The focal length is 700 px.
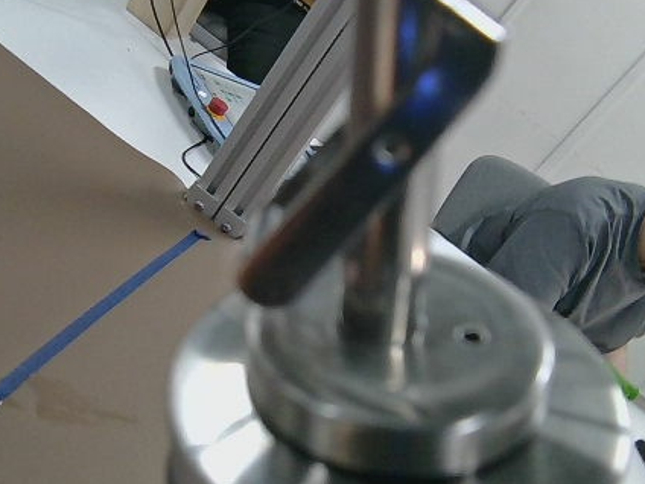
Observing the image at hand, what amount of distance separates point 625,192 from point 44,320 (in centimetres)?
121.1

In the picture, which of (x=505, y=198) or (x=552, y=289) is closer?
(x=552, y=289)

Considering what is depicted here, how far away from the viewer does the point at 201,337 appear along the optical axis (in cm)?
15.1

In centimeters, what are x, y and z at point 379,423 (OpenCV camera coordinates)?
(1.0, 3.1, 12.1)

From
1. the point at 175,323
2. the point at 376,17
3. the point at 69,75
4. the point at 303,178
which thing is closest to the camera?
the point at 376,17

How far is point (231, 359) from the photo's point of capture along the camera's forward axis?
0.475ft

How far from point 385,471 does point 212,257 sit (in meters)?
0.514

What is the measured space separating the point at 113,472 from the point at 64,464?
0.094ft

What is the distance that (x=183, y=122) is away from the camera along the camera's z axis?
1051 mm

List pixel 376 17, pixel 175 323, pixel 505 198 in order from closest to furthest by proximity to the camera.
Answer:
pixel 376 17 → pixel 175 323 → pixel 505 198

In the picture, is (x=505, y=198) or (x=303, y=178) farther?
(x=505, y=198)

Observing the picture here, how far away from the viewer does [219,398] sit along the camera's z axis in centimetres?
13.7

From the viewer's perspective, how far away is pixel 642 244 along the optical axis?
135.8 centimetres

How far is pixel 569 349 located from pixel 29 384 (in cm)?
34.5

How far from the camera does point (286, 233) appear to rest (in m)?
0.127

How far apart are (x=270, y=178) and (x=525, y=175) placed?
1067mm

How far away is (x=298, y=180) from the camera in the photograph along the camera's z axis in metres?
0.142

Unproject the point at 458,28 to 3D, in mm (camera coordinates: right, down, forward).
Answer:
(21, -33, 113)

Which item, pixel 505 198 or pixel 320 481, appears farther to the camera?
pixel 505 198

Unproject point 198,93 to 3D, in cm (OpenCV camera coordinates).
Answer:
(-19.0, -22.7, 108.0)

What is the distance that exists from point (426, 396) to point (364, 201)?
3.6 centimetres

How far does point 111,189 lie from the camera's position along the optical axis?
61.0cm

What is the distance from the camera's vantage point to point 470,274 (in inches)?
6.13
